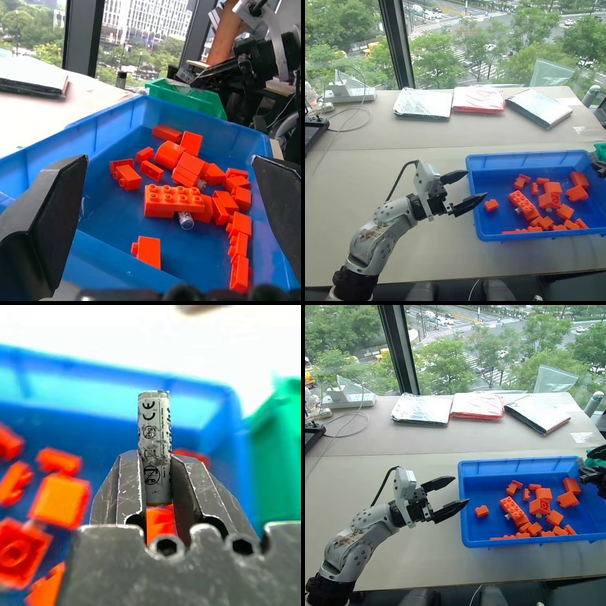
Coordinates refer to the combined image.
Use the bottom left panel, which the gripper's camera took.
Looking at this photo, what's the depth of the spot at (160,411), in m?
About 0.103 m.
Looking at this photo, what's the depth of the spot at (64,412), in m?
About 0.221 m.
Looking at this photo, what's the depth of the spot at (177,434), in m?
About 0.239 m.
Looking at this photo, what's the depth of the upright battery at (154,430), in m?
About 0.101 m.
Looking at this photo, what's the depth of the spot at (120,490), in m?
About 0.071 m.
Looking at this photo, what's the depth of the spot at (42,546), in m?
About 0.161 m.
